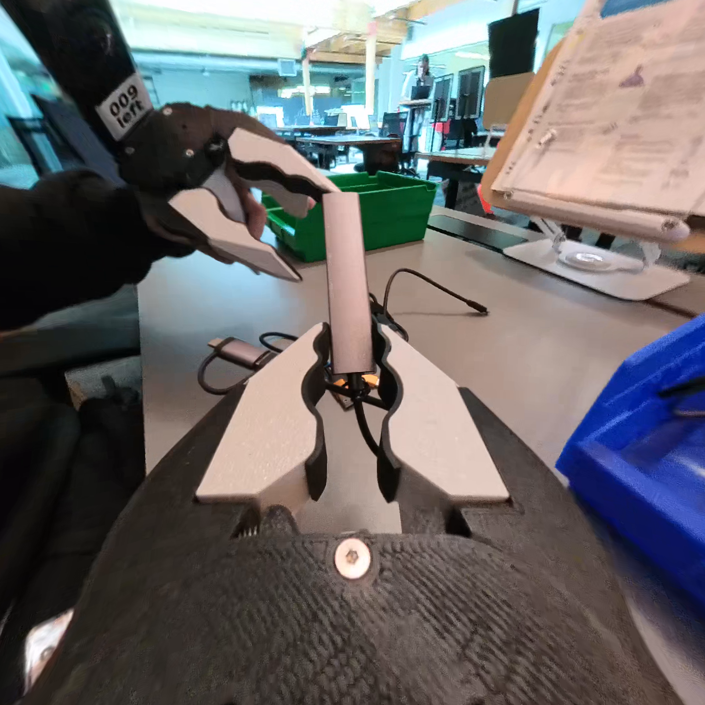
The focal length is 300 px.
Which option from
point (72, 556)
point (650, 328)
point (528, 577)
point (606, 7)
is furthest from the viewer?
point (606, 7)

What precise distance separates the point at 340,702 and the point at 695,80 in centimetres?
57.3

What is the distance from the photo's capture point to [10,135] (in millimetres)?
3980

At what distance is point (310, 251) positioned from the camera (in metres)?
0.51

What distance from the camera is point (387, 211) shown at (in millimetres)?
527

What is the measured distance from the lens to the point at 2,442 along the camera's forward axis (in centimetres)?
22.6

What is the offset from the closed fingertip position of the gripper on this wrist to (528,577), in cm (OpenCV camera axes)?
(2.8, 5.1, -10.5)

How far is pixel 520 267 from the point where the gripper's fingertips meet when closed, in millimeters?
460

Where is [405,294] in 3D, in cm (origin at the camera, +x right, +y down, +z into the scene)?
(7.6, -8.2, 42.1)

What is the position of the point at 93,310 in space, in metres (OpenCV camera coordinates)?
(-1.531, -0.247, 1.750)

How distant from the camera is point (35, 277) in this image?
284 millimetres

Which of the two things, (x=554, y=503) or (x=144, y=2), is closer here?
(x=554, y=503)

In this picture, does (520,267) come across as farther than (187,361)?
Yes

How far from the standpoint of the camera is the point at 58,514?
0.23m

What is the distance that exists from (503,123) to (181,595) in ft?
7.68

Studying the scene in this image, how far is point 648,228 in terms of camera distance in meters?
0.33

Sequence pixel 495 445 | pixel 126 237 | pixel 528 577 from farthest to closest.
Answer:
pixel 126 237 > pixel 495 445 > pixel 528 577

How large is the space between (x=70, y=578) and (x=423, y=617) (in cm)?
28.8

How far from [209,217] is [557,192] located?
1.452 ft

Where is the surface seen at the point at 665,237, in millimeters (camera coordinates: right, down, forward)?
(340, -126, 322)

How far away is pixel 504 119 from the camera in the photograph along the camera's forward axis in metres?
1.71

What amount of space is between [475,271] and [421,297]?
5.41 inches

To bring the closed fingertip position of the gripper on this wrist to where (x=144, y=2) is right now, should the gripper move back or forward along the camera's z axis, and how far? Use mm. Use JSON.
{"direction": "forward", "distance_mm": 4161}

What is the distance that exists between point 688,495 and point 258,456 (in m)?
0.28

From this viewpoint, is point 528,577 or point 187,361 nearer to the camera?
point 528,577

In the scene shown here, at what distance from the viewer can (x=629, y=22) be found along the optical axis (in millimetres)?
362

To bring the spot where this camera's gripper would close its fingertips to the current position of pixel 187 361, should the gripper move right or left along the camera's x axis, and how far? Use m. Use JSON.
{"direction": "left", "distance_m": 0.173}
